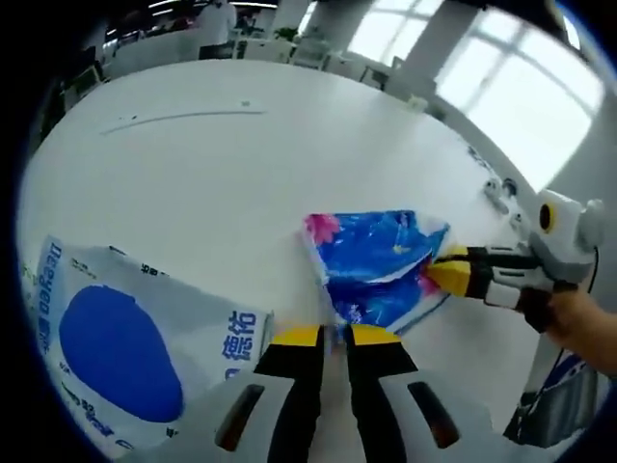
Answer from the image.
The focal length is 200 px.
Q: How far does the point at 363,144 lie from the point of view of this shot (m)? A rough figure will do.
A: About 0.31 meters
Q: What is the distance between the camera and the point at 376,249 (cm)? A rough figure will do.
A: About 15 centimeters
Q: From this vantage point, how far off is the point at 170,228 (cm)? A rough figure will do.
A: About 12 centimeters
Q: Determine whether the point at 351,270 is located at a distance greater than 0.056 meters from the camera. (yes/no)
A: Yes
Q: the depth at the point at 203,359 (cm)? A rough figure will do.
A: About 8 centimeters
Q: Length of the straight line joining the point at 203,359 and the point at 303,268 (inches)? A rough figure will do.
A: About 4 inches
